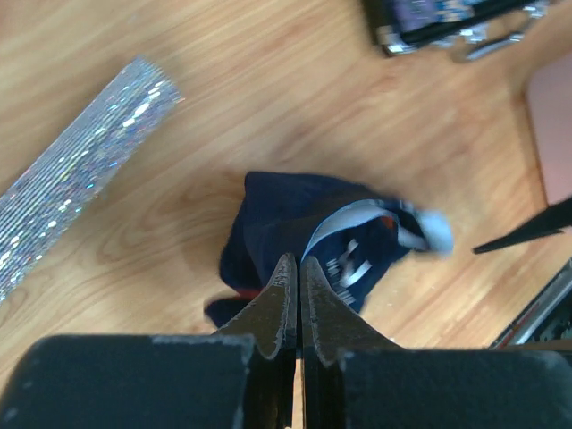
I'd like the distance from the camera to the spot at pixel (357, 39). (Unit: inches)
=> I'd say 13.8 in.
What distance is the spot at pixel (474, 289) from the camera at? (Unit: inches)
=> I'd estimate 18.1 in.
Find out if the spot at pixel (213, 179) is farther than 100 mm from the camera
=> yes
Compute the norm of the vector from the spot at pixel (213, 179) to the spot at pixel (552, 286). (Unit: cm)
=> The distance is about 50.3 cm.
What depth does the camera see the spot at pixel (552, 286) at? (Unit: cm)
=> The spot at pixel (552, 286) sits about 52.6 cm away.
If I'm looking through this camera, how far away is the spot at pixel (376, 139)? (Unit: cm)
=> Looks like 37.3 cm.
